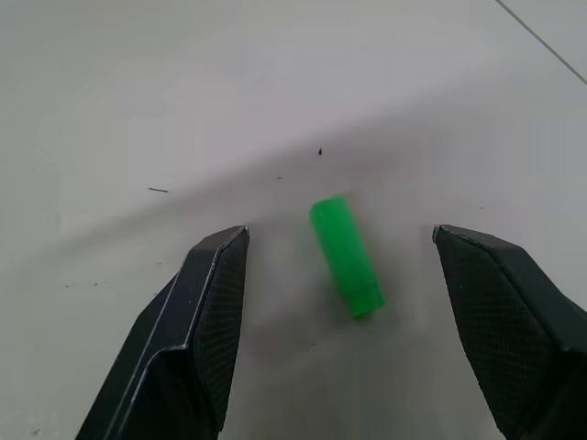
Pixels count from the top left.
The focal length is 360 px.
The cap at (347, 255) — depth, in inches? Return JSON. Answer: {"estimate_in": 3.9}
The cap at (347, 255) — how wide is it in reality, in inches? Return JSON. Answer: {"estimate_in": 0.4}
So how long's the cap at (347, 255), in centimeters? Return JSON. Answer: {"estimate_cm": 3.3}
